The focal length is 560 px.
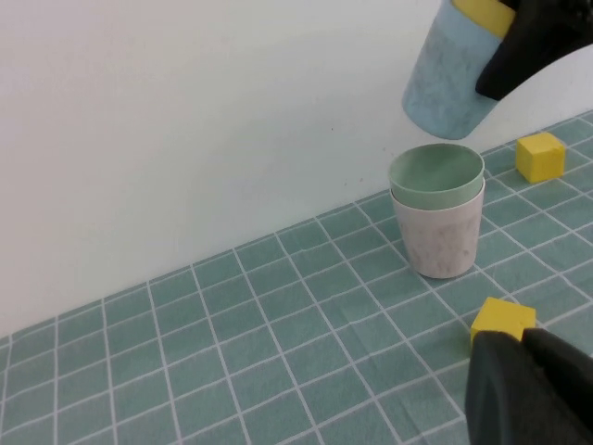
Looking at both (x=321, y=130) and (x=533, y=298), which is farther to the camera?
(x=321, y=130)

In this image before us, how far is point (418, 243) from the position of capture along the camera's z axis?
510 mm

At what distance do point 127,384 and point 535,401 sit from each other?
47.9cm

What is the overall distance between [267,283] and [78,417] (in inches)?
8.38

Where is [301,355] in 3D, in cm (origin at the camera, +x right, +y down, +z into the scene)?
(0.3, 11.2, 49.4)

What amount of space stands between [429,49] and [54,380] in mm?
442

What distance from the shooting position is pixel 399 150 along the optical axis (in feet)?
2.18

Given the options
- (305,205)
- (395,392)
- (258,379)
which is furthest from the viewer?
(305,205)

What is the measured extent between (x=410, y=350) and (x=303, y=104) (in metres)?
0.28

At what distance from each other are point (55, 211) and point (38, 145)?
0.07m

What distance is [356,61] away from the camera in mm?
585

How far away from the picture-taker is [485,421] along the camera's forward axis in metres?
0.10

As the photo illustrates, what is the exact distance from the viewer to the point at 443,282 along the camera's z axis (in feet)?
1.74

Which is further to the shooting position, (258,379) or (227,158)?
(227,158)

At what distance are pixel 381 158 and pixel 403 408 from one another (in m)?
0.32

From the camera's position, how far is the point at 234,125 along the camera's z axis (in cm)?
57.7

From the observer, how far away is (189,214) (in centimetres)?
61.4

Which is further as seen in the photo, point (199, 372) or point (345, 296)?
point (345, 296)

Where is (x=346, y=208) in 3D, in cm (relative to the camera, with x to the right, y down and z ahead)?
(5.8, -2.4, 67.1)

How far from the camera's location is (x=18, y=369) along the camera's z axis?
0.56 metres

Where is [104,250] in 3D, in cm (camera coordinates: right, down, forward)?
(-20.6, 2.4, 60.2)

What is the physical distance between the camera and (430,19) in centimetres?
59.0

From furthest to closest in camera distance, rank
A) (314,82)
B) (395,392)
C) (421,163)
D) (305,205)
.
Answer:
(305,205) > (314,82) > (421,163) > (395,392)
